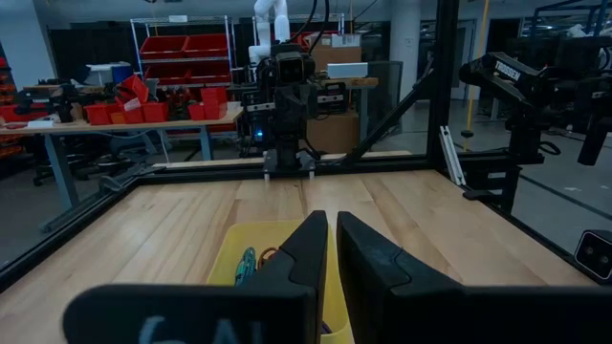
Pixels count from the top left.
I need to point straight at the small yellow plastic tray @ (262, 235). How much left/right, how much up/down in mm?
The lateral and vertical move bringing the gripper in line with the small yellow plastic tray is 72 mm to the left and 163 mm down.
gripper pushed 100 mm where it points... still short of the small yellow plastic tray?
yes
